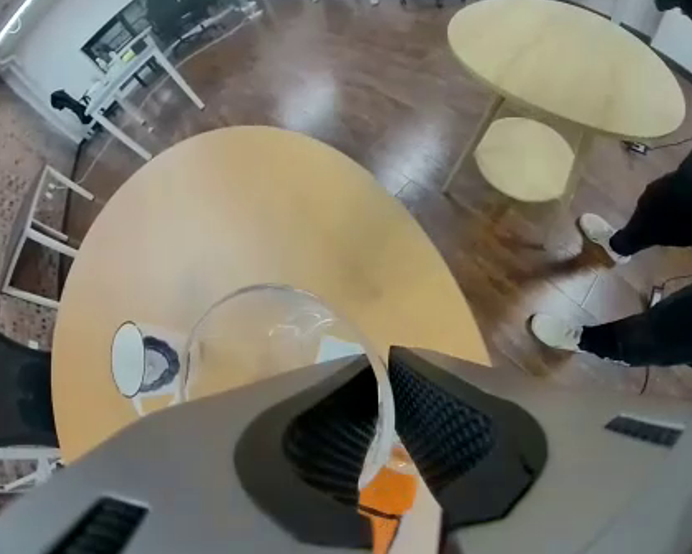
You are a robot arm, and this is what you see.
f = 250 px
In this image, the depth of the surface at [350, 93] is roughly 134cm.
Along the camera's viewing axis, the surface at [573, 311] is 76cm out.
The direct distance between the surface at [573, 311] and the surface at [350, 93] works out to 172cm.
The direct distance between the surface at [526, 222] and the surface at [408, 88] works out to 108cm.
